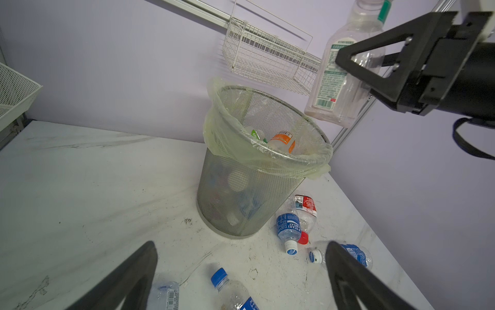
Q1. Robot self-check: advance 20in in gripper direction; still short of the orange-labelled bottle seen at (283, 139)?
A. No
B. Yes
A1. A.

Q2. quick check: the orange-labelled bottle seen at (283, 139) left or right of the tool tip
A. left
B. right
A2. B.

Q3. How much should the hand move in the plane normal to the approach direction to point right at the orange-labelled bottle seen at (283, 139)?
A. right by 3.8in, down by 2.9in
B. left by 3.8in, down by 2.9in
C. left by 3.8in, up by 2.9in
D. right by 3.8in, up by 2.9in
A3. A.

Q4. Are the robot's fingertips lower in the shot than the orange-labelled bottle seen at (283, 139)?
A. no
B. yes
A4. B.

